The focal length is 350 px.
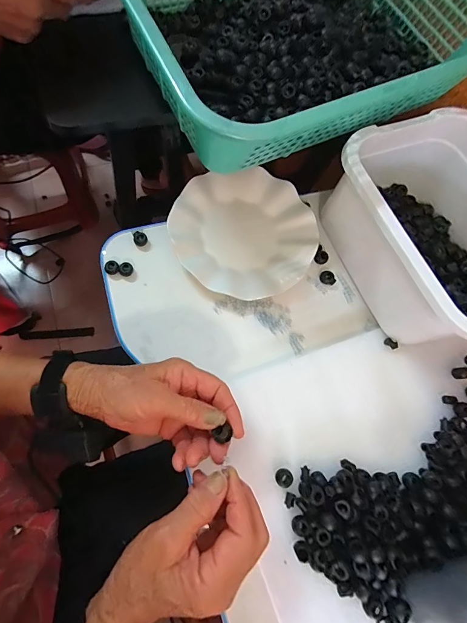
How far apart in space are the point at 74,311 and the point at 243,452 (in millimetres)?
828

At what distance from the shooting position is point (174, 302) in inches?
16.33

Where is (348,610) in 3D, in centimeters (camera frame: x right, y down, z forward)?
(10.0, 28.2, 37.6)

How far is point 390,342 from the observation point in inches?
18.18

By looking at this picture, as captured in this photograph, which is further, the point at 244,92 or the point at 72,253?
the point at 72,253

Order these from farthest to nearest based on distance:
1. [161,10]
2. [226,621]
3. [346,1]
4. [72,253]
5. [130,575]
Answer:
[72,253], [346,1], [161,10], [226,621], [130,575]

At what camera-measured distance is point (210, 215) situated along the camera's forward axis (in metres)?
0.457

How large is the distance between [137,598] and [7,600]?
0.567 ft

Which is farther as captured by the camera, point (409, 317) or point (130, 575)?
point (409, 317)

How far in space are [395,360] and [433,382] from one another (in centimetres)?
4.7

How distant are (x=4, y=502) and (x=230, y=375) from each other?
0.868 ft

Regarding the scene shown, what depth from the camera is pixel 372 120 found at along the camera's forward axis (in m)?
0.400

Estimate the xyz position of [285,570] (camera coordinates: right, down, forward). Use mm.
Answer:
(43, 252, 374)

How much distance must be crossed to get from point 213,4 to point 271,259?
317 mm

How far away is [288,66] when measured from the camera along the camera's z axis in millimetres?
369

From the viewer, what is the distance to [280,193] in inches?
18.79

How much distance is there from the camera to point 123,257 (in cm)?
42.0

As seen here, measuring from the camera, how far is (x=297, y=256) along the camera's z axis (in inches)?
17.99

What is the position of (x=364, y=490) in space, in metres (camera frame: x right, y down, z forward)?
(0.124, 0.179, 0.396)

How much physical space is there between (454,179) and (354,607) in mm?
503

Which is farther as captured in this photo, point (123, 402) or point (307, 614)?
point (307, 614)

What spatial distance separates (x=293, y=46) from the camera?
1.220 feet

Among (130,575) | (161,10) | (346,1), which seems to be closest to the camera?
(130,575)
